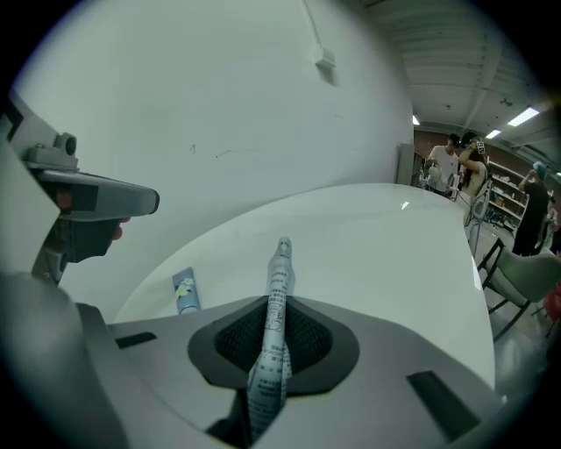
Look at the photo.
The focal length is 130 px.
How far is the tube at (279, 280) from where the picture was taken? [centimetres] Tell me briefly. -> I'd estimate 10.3 centimeters.
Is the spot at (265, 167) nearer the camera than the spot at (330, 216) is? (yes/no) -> no
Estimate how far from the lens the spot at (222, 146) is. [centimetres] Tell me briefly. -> Its depth is about 31.7 centimeters.
